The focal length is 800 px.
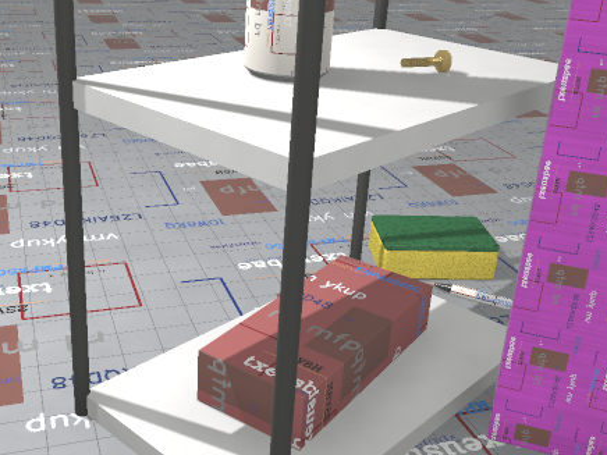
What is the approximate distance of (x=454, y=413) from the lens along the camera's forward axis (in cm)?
57.6

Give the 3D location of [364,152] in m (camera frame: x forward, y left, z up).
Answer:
(0.384, -0.029, 0.036)

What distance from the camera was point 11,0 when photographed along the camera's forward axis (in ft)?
6.722

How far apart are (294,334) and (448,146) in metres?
0.811

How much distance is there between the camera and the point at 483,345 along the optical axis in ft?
2.079

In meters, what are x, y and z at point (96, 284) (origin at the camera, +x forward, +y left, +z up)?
(0.710, 0.185, -0.051)

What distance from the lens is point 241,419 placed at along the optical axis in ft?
1.716

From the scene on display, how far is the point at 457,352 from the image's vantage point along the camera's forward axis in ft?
2.040

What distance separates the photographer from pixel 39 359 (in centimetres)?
59.8

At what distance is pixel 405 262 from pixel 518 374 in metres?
0.237

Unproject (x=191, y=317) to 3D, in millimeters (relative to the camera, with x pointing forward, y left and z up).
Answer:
(670, 94, -76)

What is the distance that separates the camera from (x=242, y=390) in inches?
20.22

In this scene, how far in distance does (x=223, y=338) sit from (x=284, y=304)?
0.177 metres

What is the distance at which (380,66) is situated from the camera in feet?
1.749

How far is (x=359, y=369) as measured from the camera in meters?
0.551
